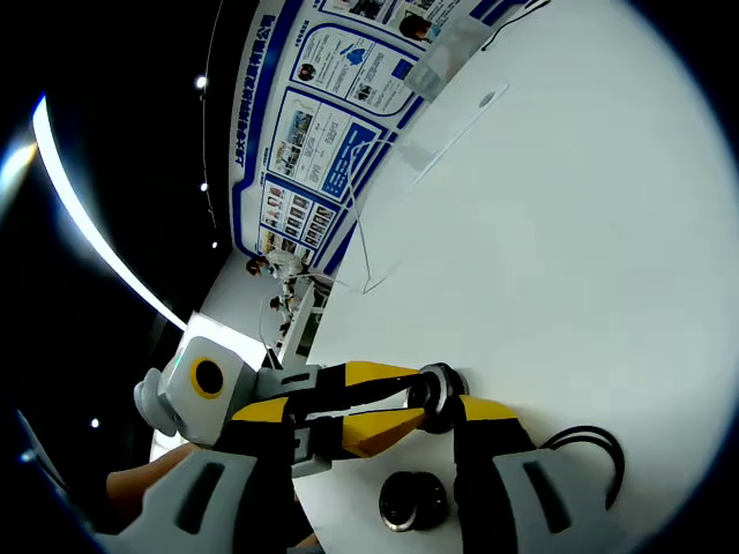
Q1. Which one is closer to the lens, the point at (345, 427) or the point at (295, 135), in this image?
A1. the point at (345, 427)

Q2. Which one is closer to the lens, the point at (291, 129) or the point at (288, 210), in this image?
A2. the point at (291, 129)

Q3. Which one is closer to the lens, the point at (229, 178) or the point at (360, 157), in this image?
A3. the point at (360, 157)

Q4. Find the distance between the point at (360, 157) and the point at (229, 178).
A4. about 1.92 metres

Q5. How far apart are the point at (288, 210) and the point at (255, 182) in real space, point to point?
A5. about 0.61 metres

Q6. Please report the distance between the lens and the point at (255, 182).
A6. about 2.71 metres

Q7. Could you tell me how far apart the point at (295, 135) and the point at (345, 427) really are?
A7. about 2.66 metres

